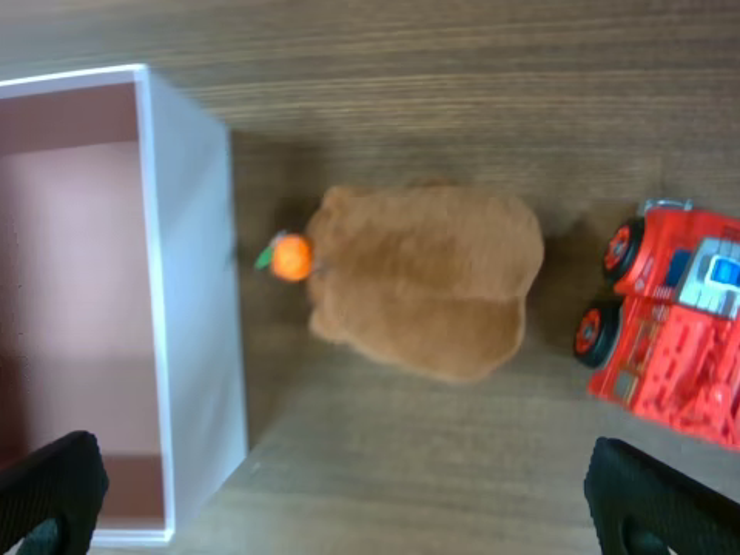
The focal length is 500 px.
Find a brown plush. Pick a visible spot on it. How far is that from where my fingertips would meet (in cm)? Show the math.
Where the fingertips would meet: pixel (342, 459), depth: about 9.5 cm
Brown plush: pixel (429, 252), depth: about 19.2 cm
Forward = object depth - fingertip depth = 19.2 - 9.5 = 9.7 cm
Right of the fingertips: about 3.3 cm
Down from the fingertips: about -4.4 cm
Distance = sqrt(forward^2 + right^2 + down^2) = sqrt(9.7^2 + 3.3^2 + (-4.4)^2) = 11.2 cm
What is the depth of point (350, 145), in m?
0.277
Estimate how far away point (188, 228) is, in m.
0.227
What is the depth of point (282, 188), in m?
0.282
